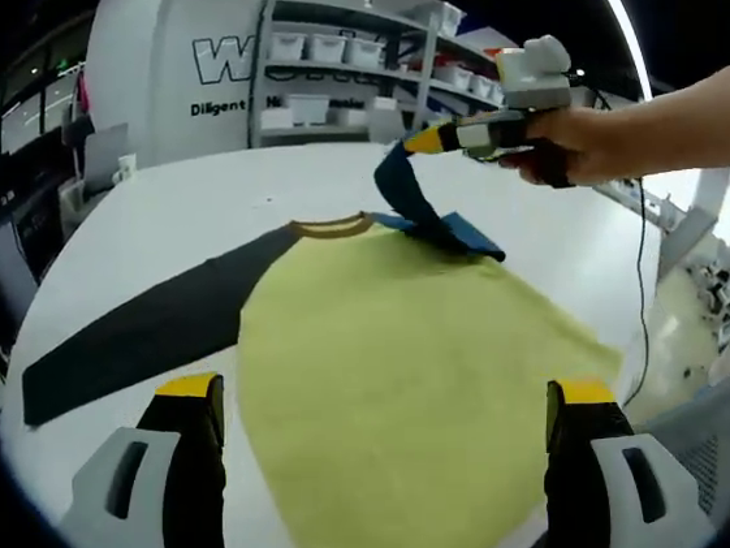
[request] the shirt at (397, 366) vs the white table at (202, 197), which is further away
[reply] The white table.
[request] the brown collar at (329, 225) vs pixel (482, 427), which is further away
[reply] The brown collar at (329, 225).
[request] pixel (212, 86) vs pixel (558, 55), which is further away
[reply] Pixel (212, 86).
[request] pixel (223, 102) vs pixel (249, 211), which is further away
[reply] Pixel (223, 102).
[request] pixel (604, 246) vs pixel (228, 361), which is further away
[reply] Pixel (604, 246).
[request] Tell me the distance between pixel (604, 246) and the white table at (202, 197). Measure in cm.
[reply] Around 94.6 cm.
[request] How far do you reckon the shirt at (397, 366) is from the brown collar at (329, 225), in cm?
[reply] Around 26.0 cm.
